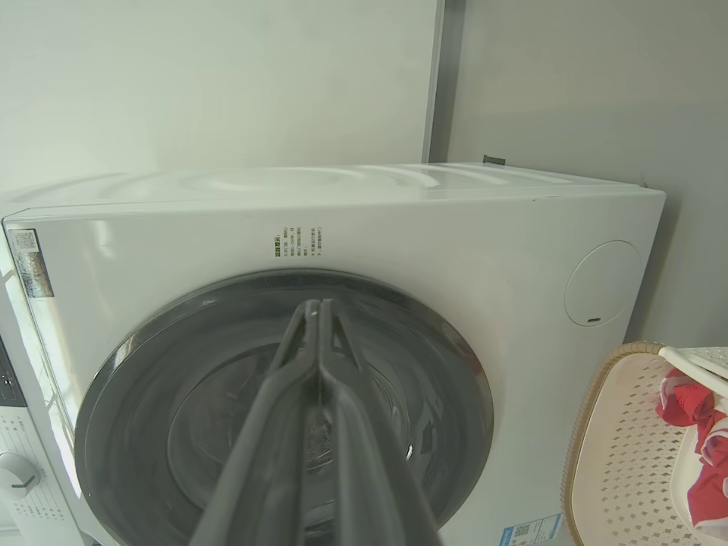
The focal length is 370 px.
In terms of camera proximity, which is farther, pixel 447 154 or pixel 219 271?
pixel 447 154

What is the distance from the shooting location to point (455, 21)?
3.387 feet

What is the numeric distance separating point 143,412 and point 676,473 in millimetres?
663

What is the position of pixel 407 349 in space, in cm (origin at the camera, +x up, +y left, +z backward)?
(-9.0, -5.0, -43.8)

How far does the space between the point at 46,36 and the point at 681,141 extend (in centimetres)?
121.0

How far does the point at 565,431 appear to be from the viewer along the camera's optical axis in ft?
1.824

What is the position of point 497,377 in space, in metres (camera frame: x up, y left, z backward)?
(-0.138, -0.176, -0.495)

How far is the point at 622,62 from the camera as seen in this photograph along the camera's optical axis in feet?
1.864

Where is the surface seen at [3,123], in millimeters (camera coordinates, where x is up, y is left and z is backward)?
(363, 868, -828)

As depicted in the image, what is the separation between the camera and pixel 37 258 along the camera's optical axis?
0.348 m

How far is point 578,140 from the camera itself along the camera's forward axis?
65.9 cm

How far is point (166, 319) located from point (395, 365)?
263mm

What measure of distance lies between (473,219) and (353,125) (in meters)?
0.728

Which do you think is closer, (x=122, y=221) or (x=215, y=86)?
(x=122, y=221)

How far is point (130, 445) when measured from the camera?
407 millimetres

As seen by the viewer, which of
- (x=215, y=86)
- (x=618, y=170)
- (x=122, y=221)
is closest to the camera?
(x=122, y=221)

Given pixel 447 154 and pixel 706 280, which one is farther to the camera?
pixel 447 154

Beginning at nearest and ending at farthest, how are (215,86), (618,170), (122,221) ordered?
(122,221)
(618,170)
(215,86)

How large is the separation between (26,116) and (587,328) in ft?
4.066

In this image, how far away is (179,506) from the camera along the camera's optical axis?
0.461 metres

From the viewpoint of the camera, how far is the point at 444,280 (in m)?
0.439

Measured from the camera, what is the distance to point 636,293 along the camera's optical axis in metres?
0.514

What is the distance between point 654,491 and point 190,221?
659mm
